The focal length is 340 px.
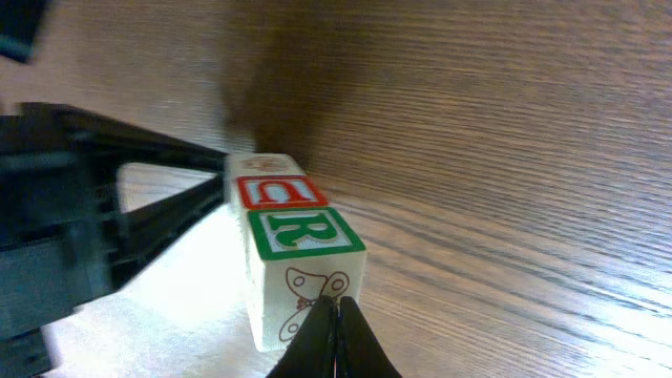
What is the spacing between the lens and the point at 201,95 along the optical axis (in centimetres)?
18.5

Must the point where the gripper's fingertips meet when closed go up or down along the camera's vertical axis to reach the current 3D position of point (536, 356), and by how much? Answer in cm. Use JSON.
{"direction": "down", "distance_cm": 3.7}

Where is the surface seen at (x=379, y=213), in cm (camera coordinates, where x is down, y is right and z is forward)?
(1.2, 2.2, 15.8)

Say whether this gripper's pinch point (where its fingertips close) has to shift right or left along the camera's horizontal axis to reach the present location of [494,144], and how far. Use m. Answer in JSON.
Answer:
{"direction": "right", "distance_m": 0.061}

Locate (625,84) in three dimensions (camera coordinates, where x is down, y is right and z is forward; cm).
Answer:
(-3.3, 9.3, 10.7)

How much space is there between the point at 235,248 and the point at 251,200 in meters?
0.098

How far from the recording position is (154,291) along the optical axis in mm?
261

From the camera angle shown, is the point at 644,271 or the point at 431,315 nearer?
the point at 644,271

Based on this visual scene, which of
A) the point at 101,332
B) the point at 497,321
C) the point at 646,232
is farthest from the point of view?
the point at 101,332

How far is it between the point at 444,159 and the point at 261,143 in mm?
91

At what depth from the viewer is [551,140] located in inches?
4.72

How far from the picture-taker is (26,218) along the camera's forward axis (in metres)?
0.084

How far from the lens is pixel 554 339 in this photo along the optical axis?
0.138 meters

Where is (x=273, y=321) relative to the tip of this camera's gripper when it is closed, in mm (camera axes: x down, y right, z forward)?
(4, -17, 3)

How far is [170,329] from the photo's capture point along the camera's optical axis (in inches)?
10.49

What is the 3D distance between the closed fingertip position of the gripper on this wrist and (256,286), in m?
0.023

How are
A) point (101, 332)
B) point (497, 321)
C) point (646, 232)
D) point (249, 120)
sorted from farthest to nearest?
point (101, 332) > point (249, 120) > point (497, 321) > point (646, 232)

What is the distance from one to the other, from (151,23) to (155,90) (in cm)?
3.6

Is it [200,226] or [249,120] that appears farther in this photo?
[200,226]

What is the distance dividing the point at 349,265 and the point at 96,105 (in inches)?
8.86

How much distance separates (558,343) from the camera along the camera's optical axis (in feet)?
0.454

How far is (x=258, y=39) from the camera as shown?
0.160 metres

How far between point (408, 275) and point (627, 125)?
100mm

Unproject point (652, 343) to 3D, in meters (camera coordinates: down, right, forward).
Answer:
(0.057, 0.116, 0.123)

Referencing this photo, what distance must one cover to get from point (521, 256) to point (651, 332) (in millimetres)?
49

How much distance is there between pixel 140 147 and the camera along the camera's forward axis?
0.411ft
